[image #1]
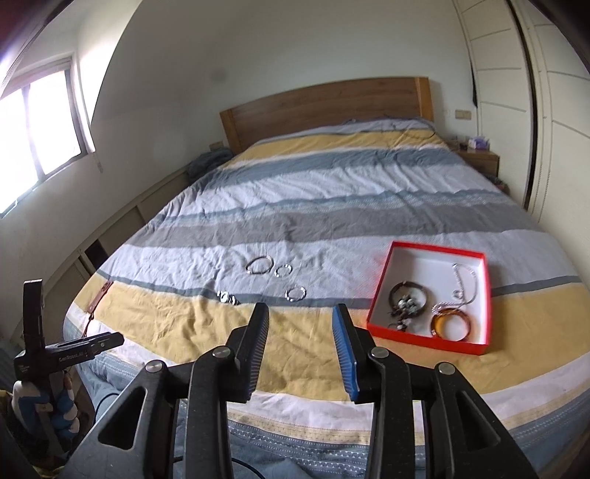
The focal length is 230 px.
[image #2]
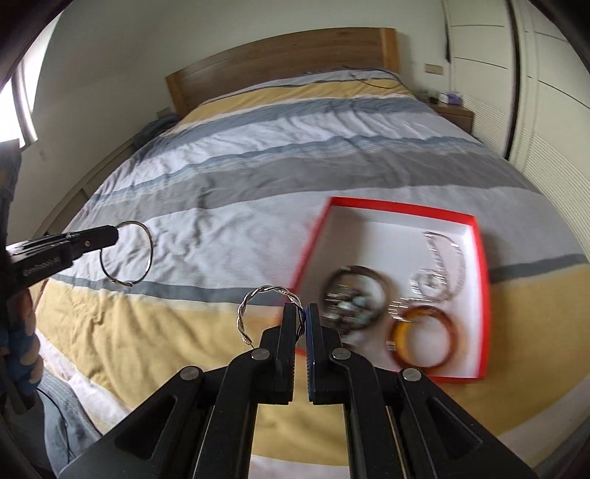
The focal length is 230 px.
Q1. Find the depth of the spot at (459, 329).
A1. Depth: 0.19 meters.

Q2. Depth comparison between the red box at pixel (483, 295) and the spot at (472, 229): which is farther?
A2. Looks like the spot at (472, 229).

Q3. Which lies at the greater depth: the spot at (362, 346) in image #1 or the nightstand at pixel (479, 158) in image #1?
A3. The nightstand at pixel (479, 158) in image #1 is further.

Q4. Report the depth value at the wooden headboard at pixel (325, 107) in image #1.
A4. Roughly 1.59 meters.

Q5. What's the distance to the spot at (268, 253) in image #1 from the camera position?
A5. About 0.58 meters.

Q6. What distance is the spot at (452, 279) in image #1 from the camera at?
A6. Its depth is about 0.37 meters.

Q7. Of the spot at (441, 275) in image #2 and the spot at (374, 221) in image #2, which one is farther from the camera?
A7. Probably the spot at (374, 221) in image #2.

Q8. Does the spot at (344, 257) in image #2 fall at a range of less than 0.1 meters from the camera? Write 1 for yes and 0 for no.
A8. 0

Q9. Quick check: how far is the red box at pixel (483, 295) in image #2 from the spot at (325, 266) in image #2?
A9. Roughly 0.19 meters.

